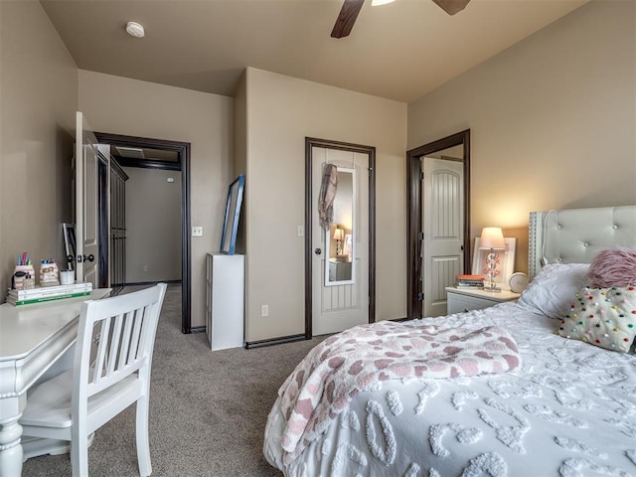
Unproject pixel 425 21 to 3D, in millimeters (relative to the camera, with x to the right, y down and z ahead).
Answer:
(836, -1683, 2402)

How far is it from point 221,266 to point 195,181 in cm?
115

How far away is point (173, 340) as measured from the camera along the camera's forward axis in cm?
331

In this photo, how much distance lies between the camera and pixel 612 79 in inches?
82.2

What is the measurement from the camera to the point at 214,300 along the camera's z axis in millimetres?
3016

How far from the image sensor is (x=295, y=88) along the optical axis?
3.31 metres

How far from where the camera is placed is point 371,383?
98 centimetres

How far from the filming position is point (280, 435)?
1.30 m

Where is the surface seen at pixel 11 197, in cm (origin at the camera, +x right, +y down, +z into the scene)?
(-180, -24, 182)

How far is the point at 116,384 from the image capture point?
4.62 feet

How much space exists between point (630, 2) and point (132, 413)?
13.6ft

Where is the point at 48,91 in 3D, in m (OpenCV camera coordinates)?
(-2.03, -1.10, 2.34)

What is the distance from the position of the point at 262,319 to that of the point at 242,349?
338 millimetres

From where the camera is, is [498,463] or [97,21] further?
[97,21]

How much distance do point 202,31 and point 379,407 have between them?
9.64 ft

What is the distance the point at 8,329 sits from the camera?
3.96ft

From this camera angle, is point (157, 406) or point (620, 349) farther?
point (157, 406)

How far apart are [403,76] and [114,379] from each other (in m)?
3.49

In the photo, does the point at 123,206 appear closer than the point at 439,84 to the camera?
No

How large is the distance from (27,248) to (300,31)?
2533mm

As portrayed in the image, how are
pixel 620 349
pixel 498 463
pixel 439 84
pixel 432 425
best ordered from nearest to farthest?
pixel 498 463 < pixel 432 425 < pixel 620 349 < pixel 439 84

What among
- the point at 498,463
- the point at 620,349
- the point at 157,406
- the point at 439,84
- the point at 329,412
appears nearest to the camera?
the point at 498,463

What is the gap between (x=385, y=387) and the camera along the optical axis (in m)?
0.96
